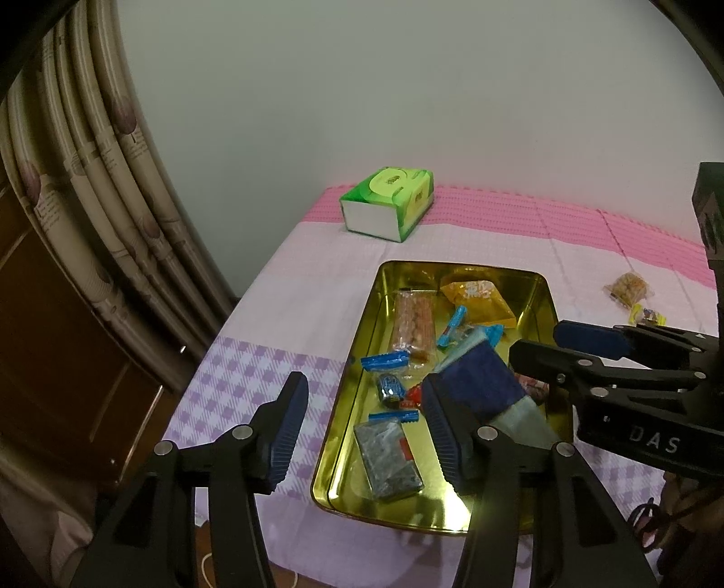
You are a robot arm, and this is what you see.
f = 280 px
Q: Estimate how far from the lens the surface at (392, 471) is. Answer in a sentence.
A: The z-distance from the camera to the surface at (392, 471) is 168 millimetres.
Q: Let me know the depth of the surface at (247, 435). Answer in a sentence.
A: Along the camera's viewing axis, the surface at (247, 435) is 73 millimetres out.
Q: Order the surface at (415, 428) and the surface at (198, 106) by distance to the camera: which is closest? Answer in a sentence.
A: The nearer to the camera, of the surface at (415, 428) and the surface at (198, 106), is the surface at (415, 428).
Q: does the surface at (341, 216) sit further than 300 millimetres away from the lens
(Y/N)
A: Y
Q: Please identify which of the surface at (367, 506) and the surface at (438, 292) is nearest the camera. Answer in a sentence.
A: Of the surface at (438, 292) and the surface at (367, 506), the one nearer the lens is the surface at (367, 506).
Q: I want to know how far the surface at (392, 471) is from the surface at (247, 435). Answer in a sentence.
A: Measured point to point, the surface at (392, 471) and the surface at (247, 435) are 133 millimetres apart.
Q: Q: distance between the surface at (341, 216) and the surface at (367, 506)? Answer in a sentence.
A: A straight line from the surface at (341, 216) to the surface at (367, 506) would be 419 millimetres long.
